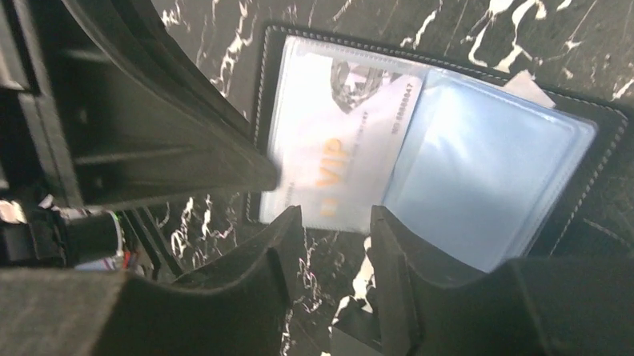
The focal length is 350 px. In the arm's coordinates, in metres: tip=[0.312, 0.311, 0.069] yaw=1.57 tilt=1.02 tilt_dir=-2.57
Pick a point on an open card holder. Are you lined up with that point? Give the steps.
Open card holder: pixel (496, 180)
Where the gripper would land, going straight down: (388, 199)
Gap right in the picture: about 0.054 m
Gap up in the picture: about 0.014 m
Picture right, in the arm's axes = (cos(yaw), sin(yaw)) = (cos(1.57), sin(1.57)) = (0.001, 1.000)
Picture up, in the arm's axes = (-sin(yaw), cos(yaw)) = (-1.000, 0.001)
Move = gap right * picture right + gap up * picture up = 0.054 * (0.001, 1.000) + 0.014 * (-1.000, 0.001) = (-0.014, 0.054) m
New position = tip + move = (0.312, 0.311) + (-0.014, 0.054) = (0.298, 0.365) m
Length of the move = sqrt((-0.014)^2 + 0.054^2) = 0.056 m
Lined up (within 0.02 m)? 0.056 >= 0.02, so no
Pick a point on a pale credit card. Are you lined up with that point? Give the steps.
Pale credit card: pixel (339, 152)
Where the gripper would land, going straight down: (388, 199)
Gap right in the picture: about -0.013 m
Gap up in the picture: about 0.025 m
Picture right, in the arm's axes = (cos(yaw), sin(yaw)) = (cos(1.57), sin(1.57)) = (0.001, 1.000)
Picture up, in the arm's axes = (-sin(yaw), cos(yaw)) = (-1.000, 0.001)
Move = gap right * picture right + gap up * picture up = -0.013 * (0.001, 1.000) + 0.025 * (-1.000, 0.001) = (-0.025, -0.013) m
New position = tip + move = (0.312, 0.311) + (-0.025, -0.013) = (0.287, 0.298) m
Length of the move = sqrt((-0.025)^2 + (-0.013)^2) = 0.028 m
Lined up (within 0.02 m)? 0.028 >= 0.02, so no
